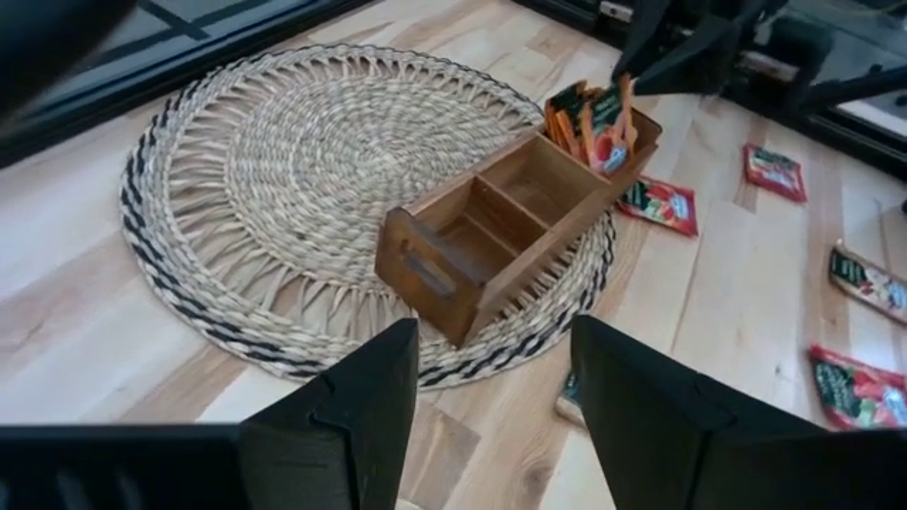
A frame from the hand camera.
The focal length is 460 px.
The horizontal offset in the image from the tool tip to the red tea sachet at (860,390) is 28.1 cm to the right.
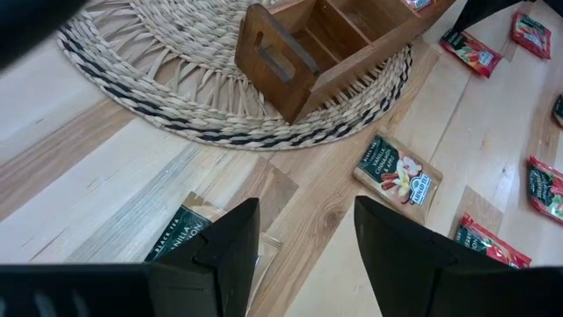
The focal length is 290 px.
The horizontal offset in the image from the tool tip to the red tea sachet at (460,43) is 21.3 cm to the right.
